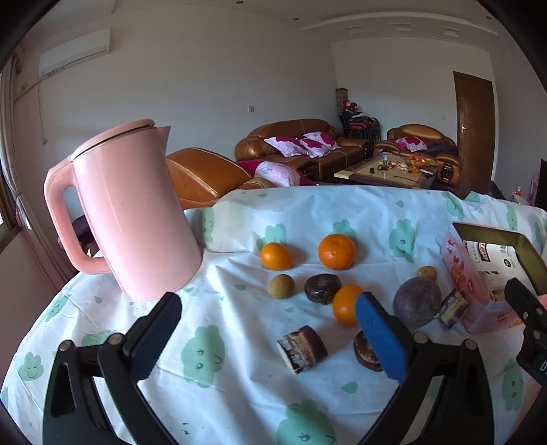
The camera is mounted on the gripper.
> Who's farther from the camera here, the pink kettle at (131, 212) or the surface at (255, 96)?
The surface at (255, 96).
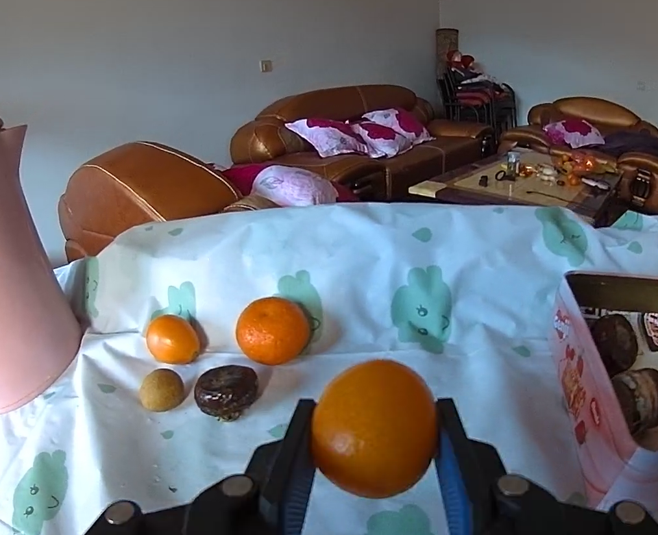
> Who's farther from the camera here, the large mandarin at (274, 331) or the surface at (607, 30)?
The surface at (607, 30).
